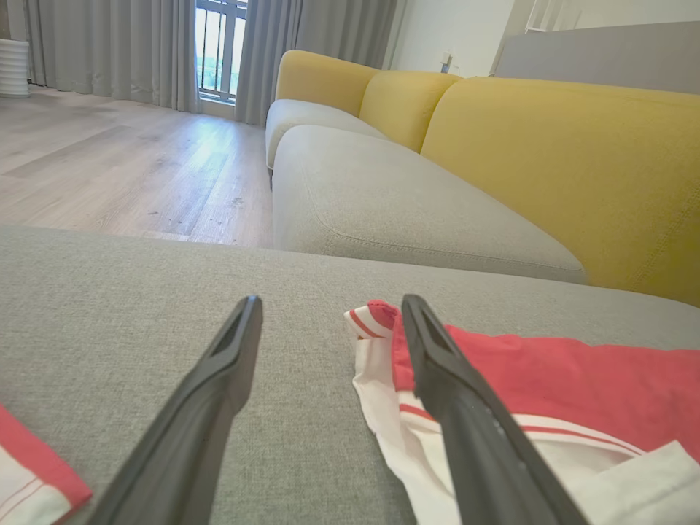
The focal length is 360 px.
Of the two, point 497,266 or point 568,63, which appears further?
point 568,63

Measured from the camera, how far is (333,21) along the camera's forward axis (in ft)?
10.230

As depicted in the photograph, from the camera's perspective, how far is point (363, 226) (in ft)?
1.872

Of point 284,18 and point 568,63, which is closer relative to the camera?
point 568,63

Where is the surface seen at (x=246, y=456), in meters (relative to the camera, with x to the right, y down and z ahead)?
(-0.045, 0.085, 0.150)

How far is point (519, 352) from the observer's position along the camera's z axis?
0.211 metres

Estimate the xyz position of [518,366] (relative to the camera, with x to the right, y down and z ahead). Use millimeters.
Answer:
(96, 59, 204)

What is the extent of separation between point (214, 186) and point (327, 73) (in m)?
1.403

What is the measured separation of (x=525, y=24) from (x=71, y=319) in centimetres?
202.5

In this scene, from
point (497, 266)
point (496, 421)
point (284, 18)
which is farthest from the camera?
point (284, 18)

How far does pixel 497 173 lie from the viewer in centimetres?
107.6

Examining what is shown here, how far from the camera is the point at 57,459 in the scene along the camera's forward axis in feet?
0.408

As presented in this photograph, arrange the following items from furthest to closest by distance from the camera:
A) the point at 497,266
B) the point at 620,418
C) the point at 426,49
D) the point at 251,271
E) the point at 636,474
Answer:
the point at 426,49
the point at 497,266
the point at 251,271
the point at 620,418
the point at 636,474

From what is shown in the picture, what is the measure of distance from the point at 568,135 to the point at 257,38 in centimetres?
303.0

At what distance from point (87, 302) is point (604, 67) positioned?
4.922ft

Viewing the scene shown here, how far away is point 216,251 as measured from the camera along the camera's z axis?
333mm

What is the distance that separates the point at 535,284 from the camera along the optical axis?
43.3cm

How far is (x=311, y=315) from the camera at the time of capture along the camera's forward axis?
0.254m

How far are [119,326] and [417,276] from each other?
26.9 centimetres

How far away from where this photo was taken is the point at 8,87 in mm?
2198

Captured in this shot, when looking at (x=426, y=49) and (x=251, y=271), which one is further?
(x=426, y=49)

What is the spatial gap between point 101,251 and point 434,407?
1.025 ft

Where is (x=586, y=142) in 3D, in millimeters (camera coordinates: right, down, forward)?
(516, -262, 804)
